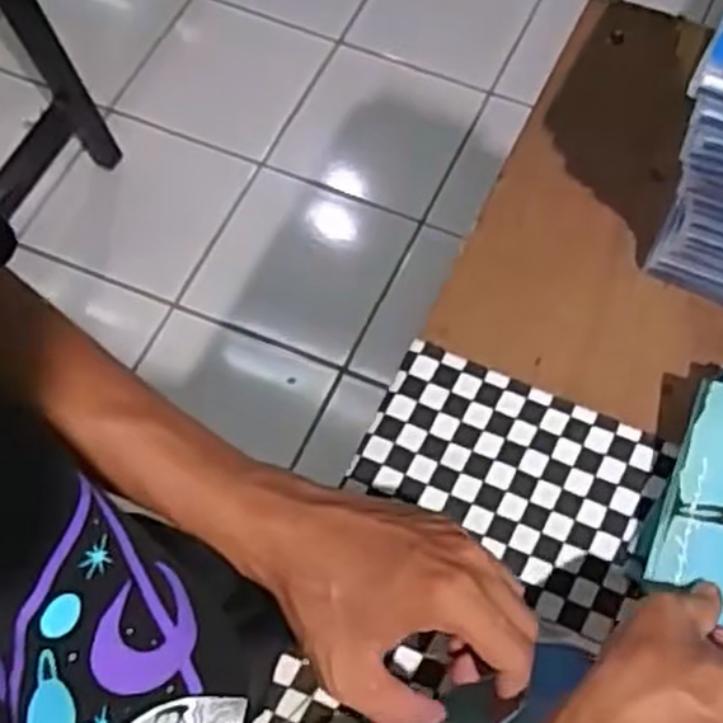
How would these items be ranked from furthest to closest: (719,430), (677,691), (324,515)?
(719,430) > (324,515) > (677,691)

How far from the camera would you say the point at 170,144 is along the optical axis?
69.92 inches

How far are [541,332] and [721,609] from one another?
0.188m

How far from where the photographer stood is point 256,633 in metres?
0.429

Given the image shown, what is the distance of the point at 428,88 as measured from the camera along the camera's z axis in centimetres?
175.5

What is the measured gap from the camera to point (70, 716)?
27.9 cm

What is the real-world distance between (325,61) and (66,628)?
1.680 meters

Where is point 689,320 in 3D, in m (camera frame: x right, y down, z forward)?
(0.194, -0.024, 0.518)

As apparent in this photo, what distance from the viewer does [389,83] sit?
5.843 feet

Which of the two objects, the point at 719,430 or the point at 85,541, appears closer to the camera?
the point at 85,541

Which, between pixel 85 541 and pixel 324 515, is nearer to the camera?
pixel 85 541

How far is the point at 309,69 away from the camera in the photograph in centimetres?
184.9

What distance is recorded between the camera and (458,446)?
49.6 centimetres

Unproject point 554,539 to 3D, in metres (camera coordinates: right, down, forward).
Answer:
(0.103, 0.095, 0.470)

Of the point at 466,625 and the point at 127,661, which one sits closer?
the point at 127,661

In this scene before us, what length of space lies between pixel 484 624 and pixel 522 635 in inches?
0.79

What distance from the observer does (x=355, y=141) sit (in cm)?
181.7

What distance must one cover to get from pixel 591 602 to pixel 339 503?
0.153 meters

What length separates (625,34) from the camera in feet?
2.004

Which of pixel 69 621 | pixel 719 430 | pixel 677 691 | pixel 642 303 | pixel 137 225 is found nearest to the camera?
pixel 69 621

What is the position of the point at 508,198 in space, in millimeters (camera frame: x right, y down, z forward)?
(93, -100, 565)

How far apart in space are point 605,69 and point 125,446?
408 mm

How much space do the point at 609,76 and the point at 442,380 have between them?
0.808ft
